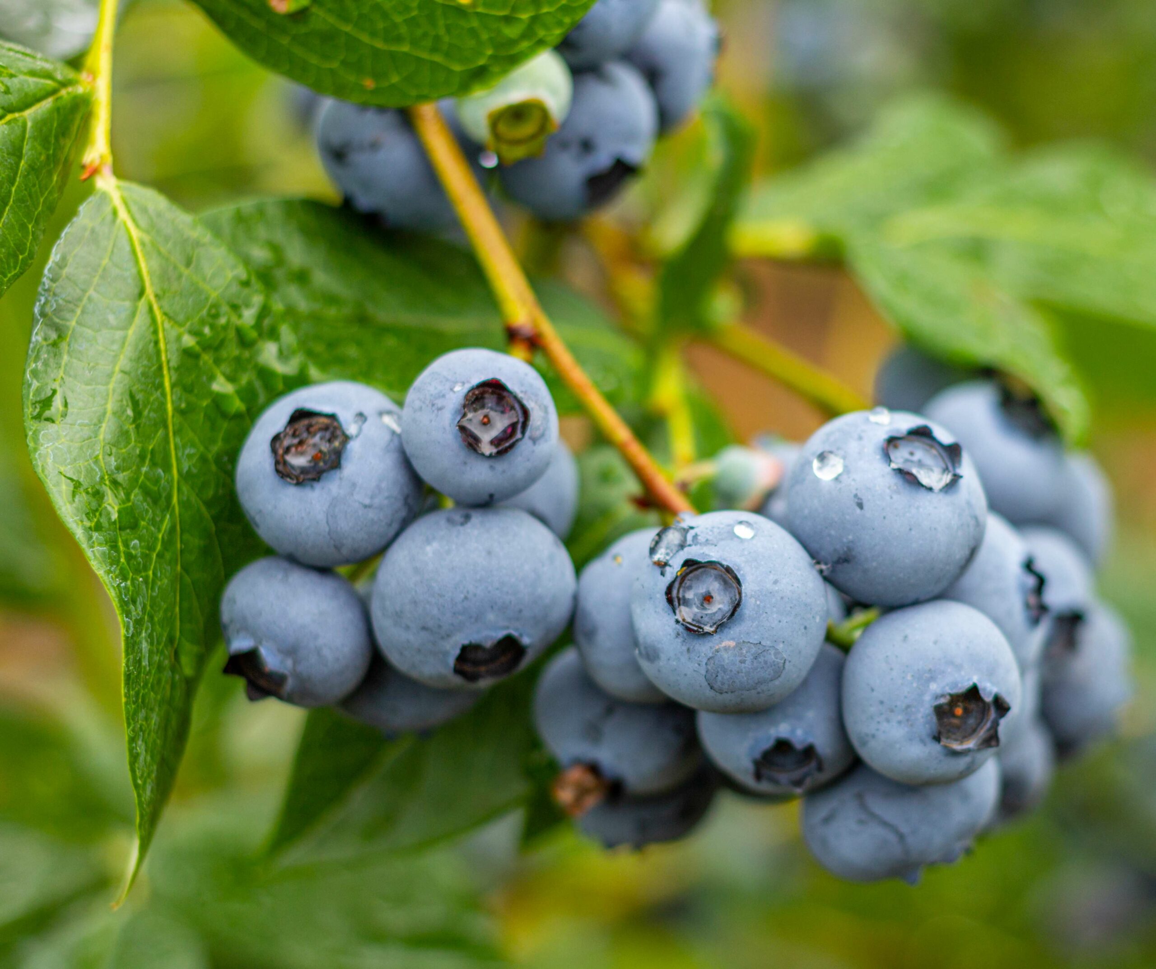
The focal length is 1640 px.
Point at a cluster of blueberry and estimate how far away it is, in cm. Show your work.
Position in the image: (873, 583)
Endpoints: (558, 759), (1109, 527)
Size in the image = sqrt((1109 - 558)**2 + (759 - 527)**2) = 598 px
Physical size ~ 5.0 cm
Depth = focal length * physical size / size in the image = 1640 * 5.0 / 598 = 13.7 cm
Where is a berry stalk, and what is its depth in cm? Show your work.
Position in the image: (527, 305)
Endpoints: (409, 111), (673, 514)
Size in the image = sqrt((673 - 409)**2 + (514 - 111)**2) = 482 px
Physical size ~ 4.2 cm
Depth = focal length * physical size / size in the image = 1640 * 4.2 / 482 = 14.3 cm
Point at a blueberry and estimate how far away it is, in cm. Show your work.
Position in the image: (727, 613)
Endpoints: (718, 511), (737, 712)
Size in the image = sqrt((737 - 718)**2 + (712 - 511)**2) = 202 px
Physical size ~ 1.6 cm
Depth = focal length * physical size / size in the image = 1640 * 1.6 / 202 = 13.0 cm
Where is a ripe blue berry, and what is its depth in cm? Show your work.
Position in the image: (471, 595)
Endpoints: (376, 635), (568, 556)
Size in the image = sqrt((568 - 376)**2 + (635 - 556)**2) = 208 px
Physical size ~ 1.7 cm
Depth = focal length * physical size / size in the image = 1640 * 1.7 / 208 = 13.4 cm
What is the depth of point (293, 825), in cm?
16.0
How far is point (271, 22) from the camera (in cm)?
14.1
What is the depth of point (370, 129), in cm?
15.2
